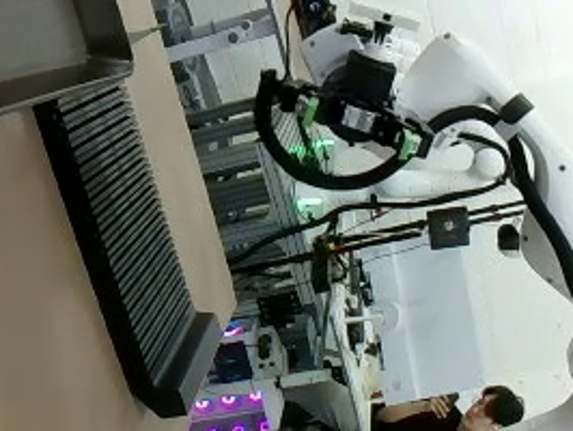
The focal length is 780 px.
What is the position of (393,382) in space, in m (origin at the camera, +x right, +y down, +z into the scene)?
(0.406, 0.617, 2.863)

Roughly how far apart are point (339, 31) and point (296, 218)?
1.745m

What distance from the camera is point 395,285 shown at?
2866 millimetres

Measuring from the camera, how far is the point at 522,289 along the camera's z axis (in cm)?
450.8

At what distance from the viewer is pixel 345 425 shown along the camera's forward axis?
278.4cm

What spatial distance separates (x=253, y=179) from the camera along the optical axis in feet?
8.750

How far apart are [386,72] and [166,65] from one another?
331mm

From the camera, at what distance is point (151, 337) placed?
73.2 centimetres

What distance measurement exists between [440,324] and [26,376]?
2402 mm

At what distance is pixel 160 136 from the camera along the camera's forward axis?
36.66 inches

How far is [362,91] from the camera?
2.682ft

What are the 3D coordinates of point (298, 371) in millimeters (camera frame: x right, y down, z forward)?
(49, 590, 2923)

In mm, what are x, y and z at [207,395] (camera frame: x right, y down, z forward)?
(-309, 713, 3035)

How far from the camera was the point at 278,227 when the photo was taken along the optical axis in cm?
259.4

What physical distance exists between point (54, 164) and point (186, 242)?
0.302 meters

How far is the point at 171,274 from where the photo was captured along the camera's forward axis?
32.44 inches

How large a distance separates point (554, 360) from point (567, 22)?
81.59 inches

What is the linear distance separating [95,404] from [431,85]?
47.1 cm
